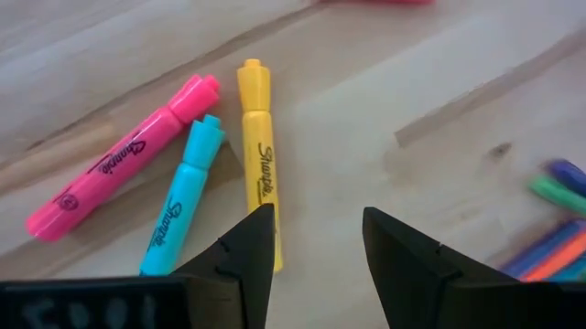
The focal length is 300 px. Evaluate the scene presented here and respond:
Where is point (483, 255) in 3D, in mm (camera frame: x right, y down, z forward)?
(132, 61, 206)

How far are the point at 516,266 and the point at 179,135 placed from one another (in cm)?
24.2

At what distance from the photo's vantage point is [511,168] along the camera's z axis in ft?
0.674

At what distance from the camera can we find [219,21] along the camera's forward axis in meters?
0.164

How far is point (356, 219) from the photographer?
188 millimetres

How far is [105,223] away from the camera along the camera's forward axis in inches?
6.37

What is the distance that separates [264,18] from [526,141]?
0.642 feet

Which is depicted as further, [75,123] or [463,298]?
[75,123]

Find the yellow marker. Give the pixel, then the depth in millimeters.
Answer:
(259, 156), 160 millimeters

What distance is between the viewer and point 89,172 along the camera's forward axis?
0.482 feet

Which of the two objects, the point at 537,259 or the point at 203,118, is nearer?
the point at 203,118

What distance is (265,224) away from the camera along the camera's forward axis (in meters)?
0.088

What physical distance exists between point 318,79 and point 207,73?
6.4 centimetres

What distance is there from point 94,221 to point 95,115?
0.058m

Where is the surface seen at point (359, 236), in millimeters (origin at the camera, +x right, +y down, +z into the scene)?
(41, 43, 189)

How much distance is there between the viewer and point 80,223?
0.159 m

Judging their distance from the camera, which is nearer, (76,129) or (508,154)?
(76,129)

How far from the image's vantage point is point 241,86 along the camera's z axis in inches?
6.32
